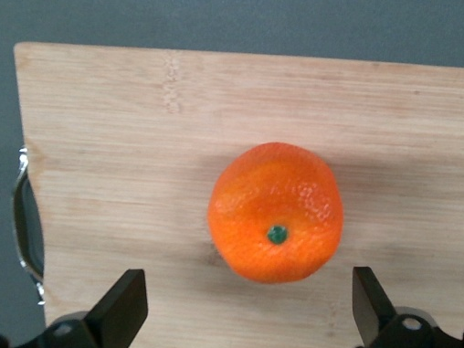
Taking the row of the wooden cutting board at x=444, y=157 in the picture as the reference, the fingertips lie below it.
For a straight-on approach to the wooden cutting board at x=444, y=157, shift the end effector 11 centimetres to the right and 6 centimetres up.
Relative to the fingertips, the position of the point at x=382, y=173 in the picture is higher.
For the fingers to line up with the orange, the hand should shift 1 centimetre to the right.
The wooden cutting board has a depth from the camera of 20 centimetres.
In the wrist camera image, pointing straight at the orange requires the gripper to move up.
